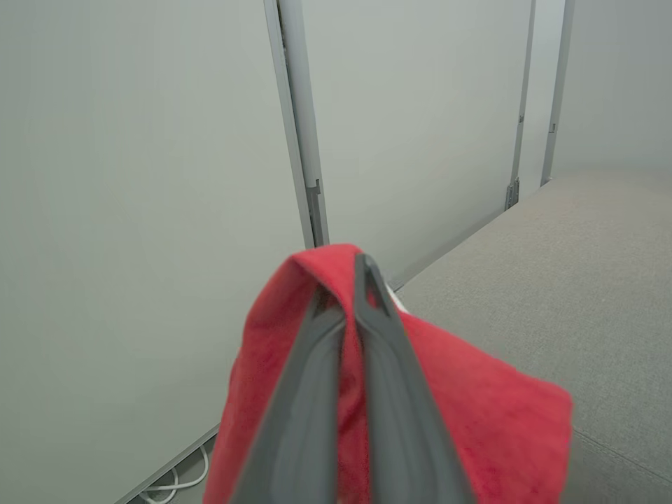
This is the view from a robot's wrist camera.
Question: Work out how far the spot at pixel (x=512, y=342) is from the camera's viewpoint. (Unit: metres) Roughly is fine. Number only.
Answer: 0.46

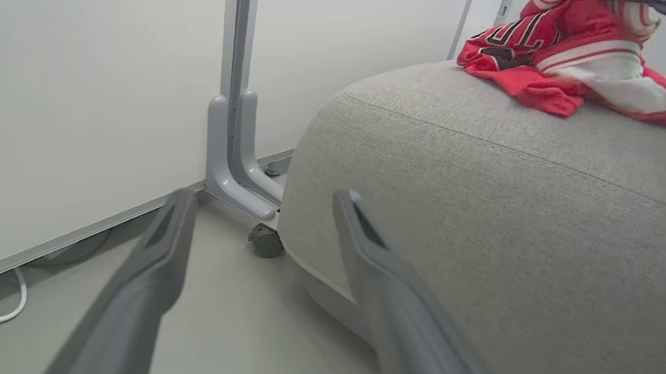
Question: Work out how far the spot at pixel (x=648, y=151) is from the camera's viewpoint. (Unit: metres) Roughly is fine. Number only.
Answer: 0.32

